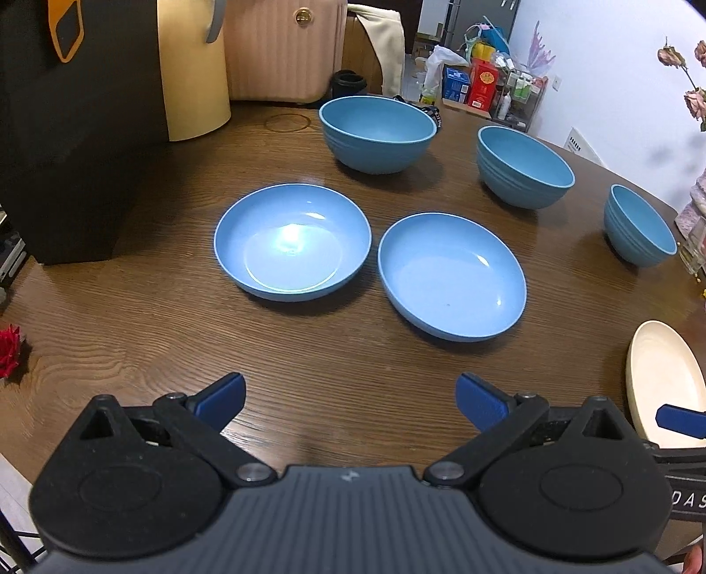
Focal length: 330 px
Prompt: What is the depth value of the pink case?
Response: 42.5 centimeters

Prompt: Point (422, 205) is how far from the camera?
Response: 38.0 centimeters

Prompt: Kindly provide the distance between point (591, 204) and point (574, 100).
Response: 128.2 centimeters

